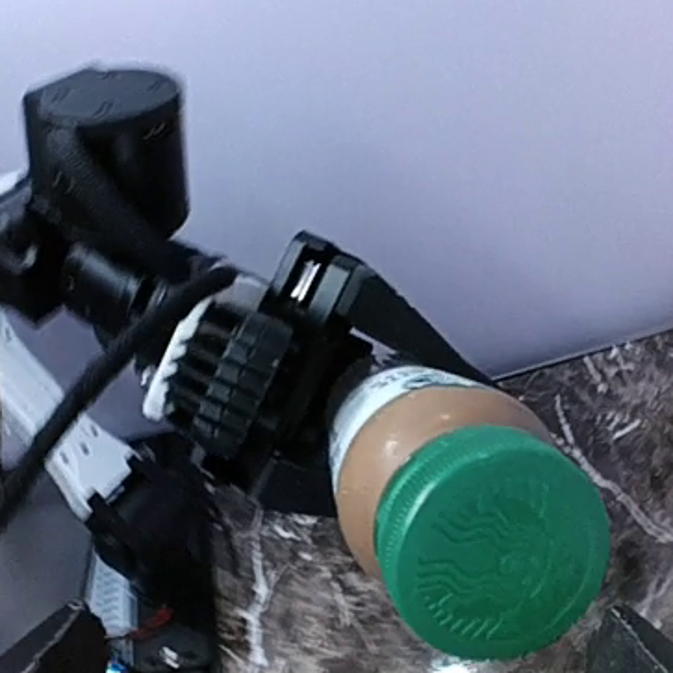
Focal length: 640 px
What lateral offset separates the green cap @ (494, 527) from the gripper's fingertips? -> Probably 24 mm right.
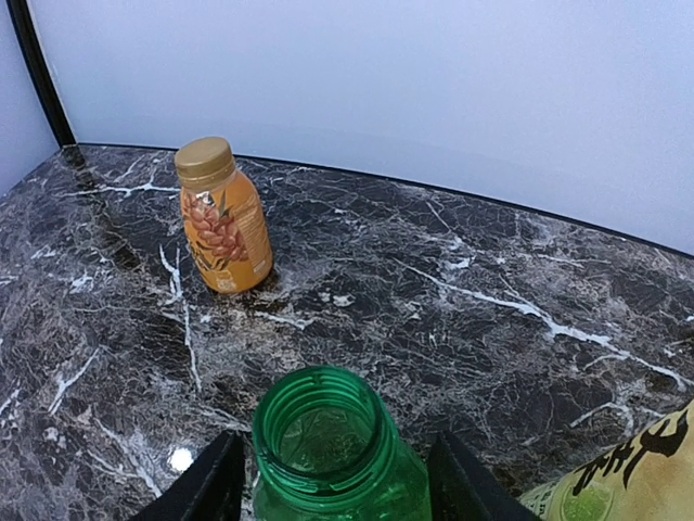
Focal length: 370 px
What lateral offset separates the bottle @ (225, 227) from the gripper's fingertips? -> Probably 78 mm left.
